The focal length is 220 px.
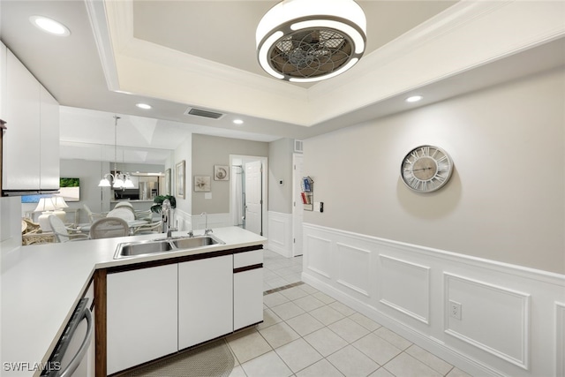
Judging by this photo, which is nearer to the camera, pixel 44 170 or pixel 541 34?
pixel 541 34

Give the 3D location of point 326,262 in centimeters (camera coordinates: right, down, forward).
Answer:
(62, 104, 310)

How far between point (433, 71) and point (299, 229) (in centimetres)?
357

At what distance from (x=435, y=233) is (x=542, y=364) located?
3.24 feet

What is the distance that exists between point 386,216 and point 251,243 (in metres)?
1.46

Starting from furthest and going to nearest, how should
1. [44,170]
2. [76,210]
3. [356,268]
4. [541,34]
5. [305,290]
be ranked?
[76,210] > [305,290] > [356,268] > [44,170] > [541,34]

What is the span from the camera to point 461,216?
71.9 inches

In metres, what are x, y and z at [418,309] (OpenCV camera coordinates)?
(1.29, 1.15, 2.11)

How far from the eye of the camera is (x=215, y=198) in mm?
4660

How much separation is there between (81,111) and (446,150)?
189 inches

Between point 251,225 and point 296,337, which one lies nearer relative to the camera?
point 296,337

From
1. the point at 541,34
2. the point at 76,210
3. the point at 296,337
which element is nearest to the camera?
the point at 541,34

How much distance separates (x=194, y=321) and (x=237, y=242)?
2.45ft

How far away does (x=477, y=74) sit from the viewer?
5.01 feet

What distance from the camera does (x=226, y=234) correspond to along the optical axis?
96.8 inches

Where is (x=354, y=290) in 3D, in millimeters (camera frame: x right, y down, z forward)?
(879, 1240, 2693)

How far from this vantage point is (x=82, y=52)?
130cm

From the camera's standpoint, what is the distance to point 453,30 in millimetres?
1557

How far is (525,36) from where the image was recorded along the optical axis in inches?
49.6

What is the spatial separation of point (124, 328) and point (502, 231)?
289 centimetres

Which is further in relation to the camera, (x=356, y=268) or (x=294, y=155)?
(x=294, y=155)

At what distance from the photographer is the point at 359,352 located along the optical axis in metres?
1.98

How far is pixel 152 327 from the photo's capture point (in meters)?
1.74
